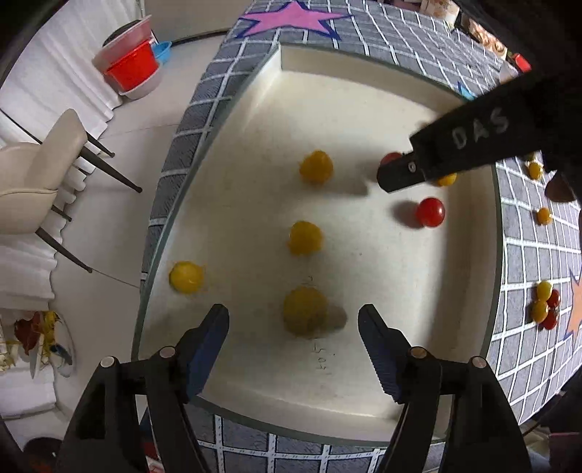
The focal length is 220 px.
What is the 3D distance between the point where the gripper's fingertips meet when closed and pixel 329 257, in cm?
3.8

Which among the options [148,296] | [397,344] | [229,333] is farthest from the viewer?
[229,333]

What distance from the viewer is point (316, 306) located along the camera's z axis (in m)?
0.119

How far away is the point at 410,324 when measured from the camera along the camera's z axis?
0.422 feet

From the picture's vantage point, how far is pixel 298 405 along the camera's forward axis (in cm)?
12.0

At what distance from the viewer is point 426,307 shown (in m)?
0.130

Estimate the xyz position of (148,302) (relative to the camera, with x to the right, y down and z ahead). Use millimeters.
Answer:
(-84, 32, 109)

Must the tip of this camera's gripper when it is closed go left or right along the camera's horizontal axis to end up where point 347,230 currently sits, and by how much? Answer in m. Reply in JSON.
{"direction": "right", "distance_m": 0.035}

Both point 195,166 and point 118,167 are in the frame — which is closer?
point 195,166

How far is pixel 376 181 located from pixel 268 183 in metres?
0.078

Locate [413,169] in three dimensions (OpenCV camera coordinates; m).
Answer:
(0.064, -0.042, 0.101)

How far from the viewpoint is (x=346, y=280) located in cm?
13.6

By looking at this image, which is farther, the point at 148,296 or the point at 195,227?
the point at 195,227

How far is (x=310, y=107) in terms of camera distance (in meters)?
0.168

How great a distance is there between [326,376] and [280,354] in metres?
0.033

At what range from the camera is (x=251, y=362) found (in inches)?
5.02

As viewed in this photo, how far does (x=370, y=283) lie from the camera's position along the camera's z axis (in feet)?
0.442

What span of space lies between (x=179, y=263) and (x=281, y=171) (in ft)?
0.306

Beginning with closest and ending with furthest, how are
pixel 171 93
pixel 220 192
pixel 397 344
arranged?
1. pixel 397 344
2. pixel 220 192
3. pixel 171 93

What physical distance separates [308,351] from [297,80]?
235 millimetres

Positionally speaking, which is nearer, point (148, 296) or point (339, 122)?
point (148, 296)

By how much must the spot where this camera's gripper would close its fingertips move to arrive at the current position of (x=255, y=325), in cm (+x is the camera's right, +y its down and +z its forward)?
(-2.3, 1.3, 0.2)

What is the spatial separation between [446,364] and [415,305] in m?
0.071

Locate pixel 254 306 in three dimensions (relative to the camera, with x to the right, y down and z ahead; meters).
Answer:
(-0.024, 0.036, 0.134)

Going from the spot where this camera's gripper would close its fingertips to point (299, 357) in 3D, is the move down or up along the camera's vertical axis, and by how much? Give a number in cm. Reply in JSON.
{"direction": "down", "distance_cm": 3.3}

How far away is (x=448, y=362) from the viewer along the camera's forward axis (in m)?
0.065

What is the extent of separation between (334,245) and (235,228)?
65 millimetres
